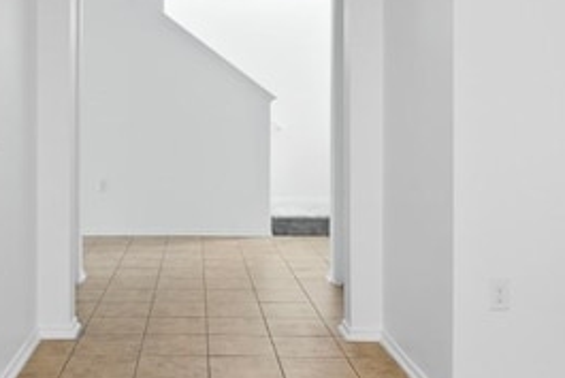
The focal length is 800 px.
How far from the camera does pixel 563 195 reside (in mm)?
3256

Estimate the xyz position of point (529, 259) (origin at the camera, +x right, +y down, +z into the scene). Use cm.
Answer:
(94, 26, 326)

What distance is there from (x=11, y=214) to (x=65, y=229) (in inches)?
27.8

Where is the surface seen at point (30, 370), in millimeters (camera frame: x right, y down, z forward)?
(-1174, 845, 3663)

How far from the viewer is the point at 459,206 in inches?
127

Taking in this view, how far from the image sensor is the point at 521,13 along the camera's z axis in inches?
125

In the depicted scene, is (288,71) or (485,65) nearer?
(485,65)

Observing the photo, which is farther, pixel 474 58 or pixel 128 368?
pixel 128 368

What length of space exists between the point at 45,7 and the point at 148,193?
3892 millimetres

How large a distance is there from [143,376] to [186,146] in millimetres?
4412

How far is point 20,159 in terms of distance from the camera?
3.65 metres

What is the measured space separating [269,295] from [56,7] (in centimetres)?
241

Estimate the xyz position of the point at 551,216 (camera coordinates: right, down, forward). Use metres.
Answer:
(1.02, 0.10, 3.25)

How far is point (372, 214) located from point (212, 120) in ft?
12.5

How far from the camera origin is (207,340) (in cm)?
428

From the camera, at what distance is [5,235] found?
335cm

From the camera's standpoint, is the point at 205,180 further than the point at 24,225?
Yes

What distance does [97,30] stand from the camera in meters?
7.65

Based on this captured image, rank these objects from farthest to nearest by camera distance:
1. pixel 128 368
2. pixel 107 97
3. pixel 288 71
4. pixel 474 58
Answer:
pixel 288 71, pixel 107 97, pixel 128 368, pixel 474 58

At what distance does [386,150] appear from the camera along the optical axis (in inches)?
167

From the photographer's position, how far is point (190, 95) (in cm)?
782

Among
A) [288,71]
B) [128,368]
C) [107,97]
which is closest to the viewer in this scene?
[128,368]

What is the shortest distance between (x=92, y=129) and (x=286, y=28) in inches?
132
